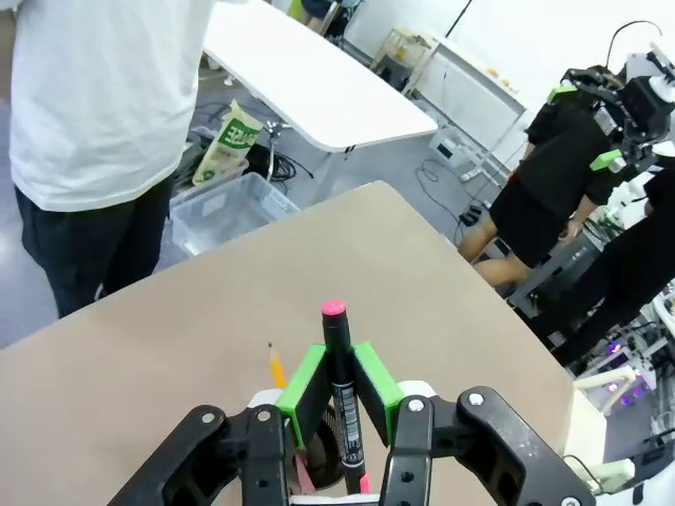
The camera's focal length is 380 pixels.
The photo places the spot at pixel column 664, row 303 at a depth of sixty-seven inches.
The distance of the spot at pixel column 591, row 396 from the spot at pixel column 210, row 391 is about fifty-two inches.
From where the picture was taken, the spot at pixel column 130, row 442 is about twelve inches away.
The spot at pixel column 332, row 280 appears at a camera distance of twenty-one inches.
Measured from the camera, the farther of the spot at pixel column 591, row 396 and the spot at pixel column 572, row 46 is the spot at pixel column 572, row 46.
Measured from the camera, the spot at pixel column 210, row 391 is fourteen inches away.
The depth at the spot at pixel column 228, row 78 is one hundred inches.
